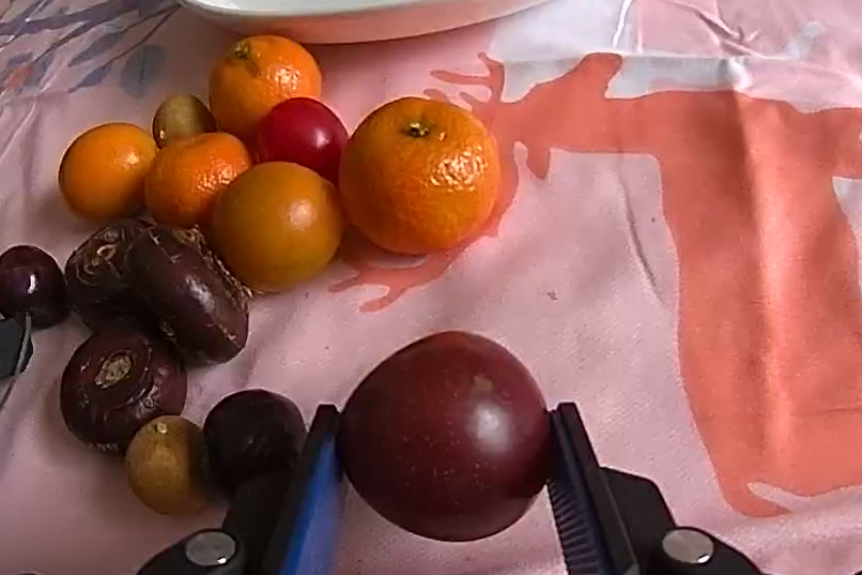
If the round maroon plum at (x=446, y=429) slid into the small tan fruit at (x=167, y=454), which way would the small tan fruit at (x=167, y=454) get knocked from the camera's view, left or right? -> left
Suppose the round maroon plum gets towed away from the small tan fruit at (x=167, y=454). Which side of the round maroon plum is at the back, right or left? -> left
